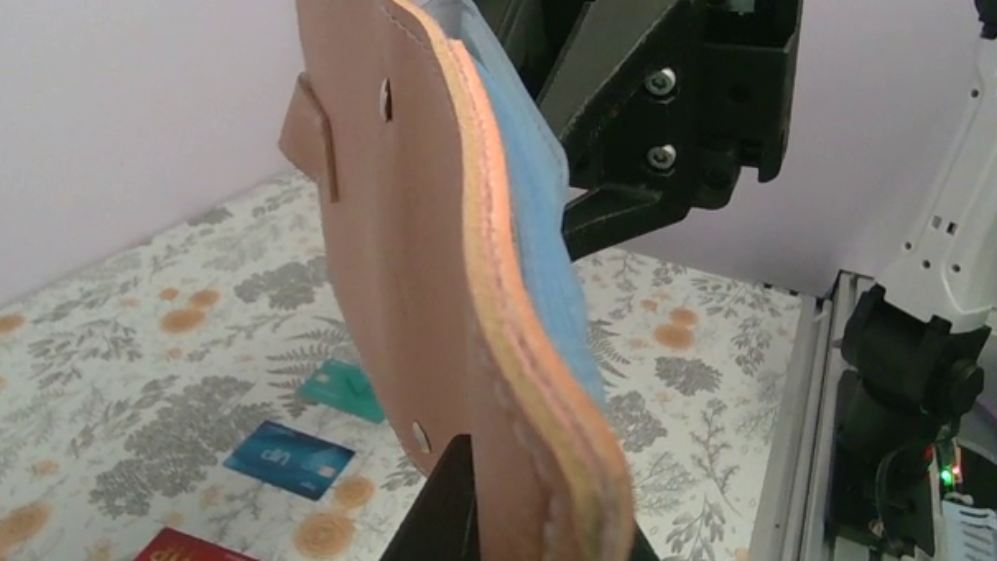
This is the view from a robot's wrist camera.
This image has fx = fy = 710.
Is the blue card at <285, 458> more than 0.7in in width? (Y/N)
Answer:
Y.
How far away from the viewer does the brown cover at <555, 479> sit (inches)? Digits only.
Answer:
2.3
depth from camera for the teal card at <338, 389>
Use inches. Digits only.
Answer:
24.3
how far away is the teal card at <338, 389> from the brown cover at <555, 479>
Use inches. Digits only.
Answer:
23.3
